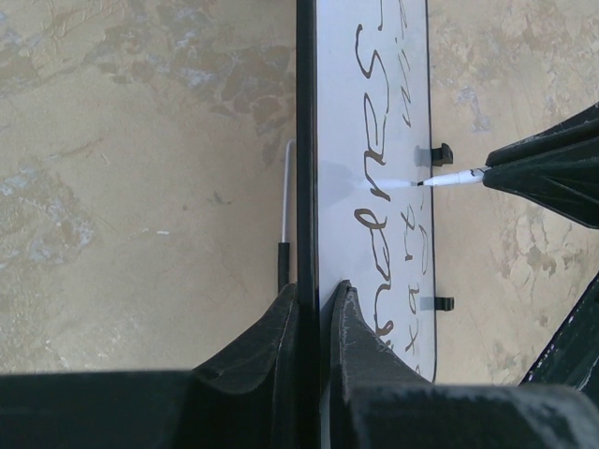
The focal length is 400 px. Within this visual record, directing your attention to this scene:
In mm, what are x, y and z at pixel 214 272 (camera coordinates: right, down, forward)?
(-72, 42, 355)

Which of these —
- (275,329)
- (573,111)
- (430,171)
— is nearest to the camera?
(275,329)

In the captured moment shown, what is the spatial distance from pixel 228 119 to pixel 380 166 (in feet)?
0.677

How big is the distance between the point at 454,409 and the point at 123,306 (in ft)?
1.129

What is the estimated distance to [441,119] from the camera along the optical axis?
1.396ft

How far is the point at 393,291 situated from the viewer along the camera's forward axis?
0.715 ft

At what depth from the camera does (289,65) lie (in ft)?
1.267

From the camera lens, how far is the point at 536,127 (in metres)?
0.460

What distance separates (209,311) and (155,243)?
7.2 cm

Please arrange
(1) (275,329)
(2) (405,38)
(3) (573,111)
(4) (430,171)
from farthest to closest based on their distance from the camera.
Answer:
1. (3) (573,111)
2. (4) (430,171)
3. (2) (405,38)
4. (1) (275,329)

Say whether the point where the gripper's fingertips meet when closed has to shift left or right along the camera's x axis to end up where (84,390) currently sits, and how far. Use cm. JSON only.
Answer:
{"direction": "left", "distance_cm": 2.5}

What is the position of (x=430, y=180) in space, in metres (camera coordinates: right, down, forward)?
(0.115, -0.039, 0.342)

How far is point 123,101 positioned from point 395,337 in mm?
287

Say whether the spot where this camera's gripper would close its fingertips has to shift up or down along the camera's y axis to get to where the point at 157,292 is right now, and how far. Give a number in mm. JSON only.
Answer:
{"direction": "down", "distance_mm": 30}

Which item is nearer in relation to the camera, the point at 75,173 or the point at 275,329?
the point at 275,329

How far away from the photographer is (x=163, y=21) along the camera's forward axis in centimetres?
36.0

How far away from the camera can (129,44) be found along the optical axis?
0.352 metres

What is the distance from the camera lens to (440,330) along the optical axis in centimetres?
40.7

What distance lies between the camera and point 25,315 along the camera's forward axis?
320mm

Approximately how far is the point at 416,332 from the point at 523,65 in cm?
37.8

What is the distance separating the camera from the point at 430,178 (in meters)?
0.377

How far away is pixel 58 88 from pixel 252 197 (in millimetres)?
172

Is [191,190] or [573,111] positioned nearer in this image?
[191,190]

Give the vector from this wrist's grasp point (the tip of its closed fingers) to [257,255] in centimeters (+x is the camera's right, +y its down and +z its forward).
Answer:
(-4.4, 0.2, 21.7)

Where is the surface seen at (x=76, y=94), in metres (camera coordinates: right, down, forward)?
(-0.177, -0.103, 0.339)

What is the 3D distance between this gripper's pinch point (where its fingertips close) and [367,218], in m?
0.046

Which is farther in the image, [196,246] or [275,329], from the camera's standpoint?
[196,246]
